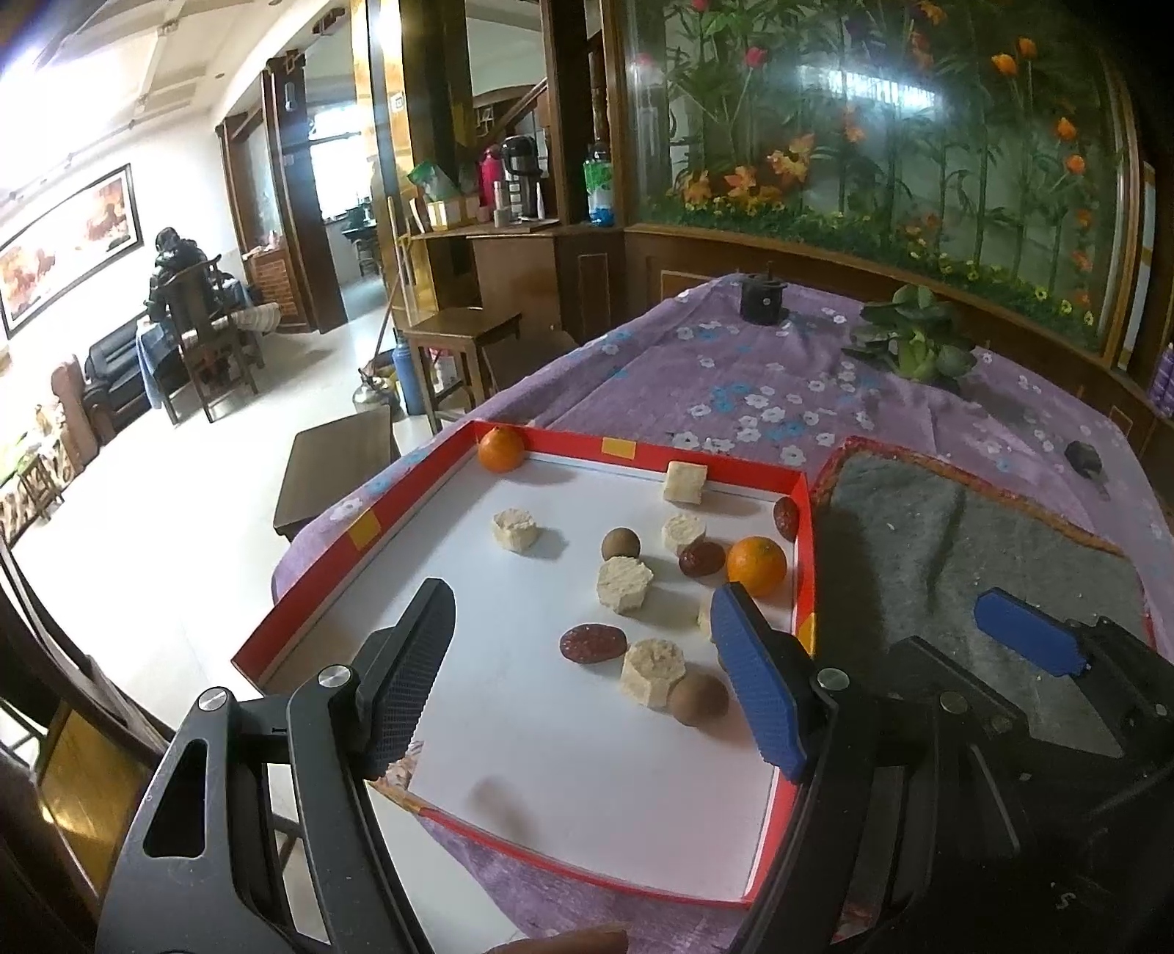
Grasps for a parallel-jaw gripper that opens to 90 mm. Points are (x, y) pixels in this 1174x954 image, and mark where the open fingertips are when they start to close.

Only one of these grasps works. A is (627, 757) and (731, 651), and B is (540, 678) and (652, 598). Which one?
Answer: A

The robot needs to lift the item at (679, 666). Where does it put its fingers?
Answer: [[628, 724], [709, 662]]

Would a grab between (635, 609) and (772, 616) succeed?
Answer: No

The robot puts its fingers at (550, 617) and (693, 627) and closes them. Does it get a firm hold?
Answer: No

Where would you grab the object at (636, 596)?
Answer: [[579, 594], [669, 596]]

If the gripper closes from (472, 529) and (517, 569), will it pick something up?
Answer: No

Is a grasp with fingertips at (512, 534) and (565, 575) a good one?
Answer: No

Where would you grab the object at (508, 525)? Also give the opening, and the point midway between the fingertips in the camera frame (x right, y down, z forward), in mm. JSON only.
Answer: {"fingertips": [[478, 541], [552, 527]], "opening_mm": 46, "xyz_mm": [-41, 34, 275]}

